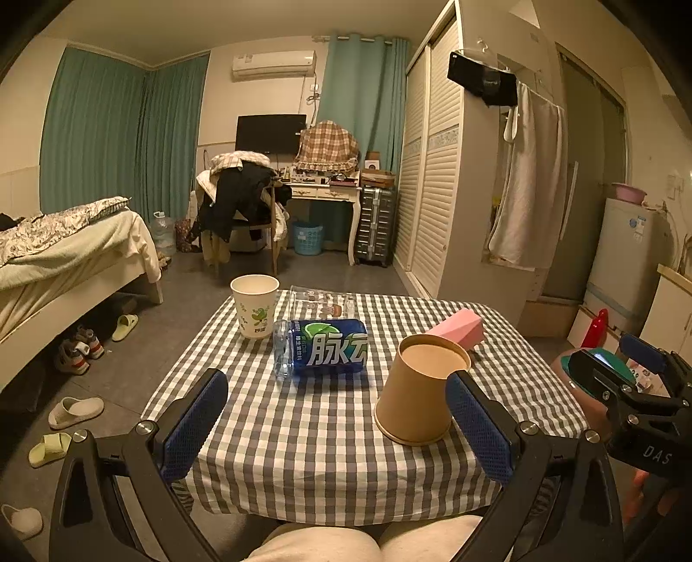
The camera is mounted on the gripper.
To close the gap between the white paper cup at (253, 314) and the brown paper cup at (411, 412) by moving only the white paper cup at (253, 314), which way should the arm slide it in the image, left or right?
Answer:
right
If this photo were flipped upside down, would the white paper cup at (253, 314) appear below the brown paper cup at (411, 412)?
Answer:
yes
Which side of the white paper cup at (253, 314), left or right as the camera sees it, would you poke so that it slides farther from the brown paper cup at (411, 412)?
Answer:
right
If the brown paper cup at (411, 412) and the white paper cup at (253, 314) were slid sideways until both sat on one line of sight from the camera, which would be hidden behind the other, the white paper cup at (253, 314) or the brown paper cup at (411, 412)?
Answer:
the white paper cup
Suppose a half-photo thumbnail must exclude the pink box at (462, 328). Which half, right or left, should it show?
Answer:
left
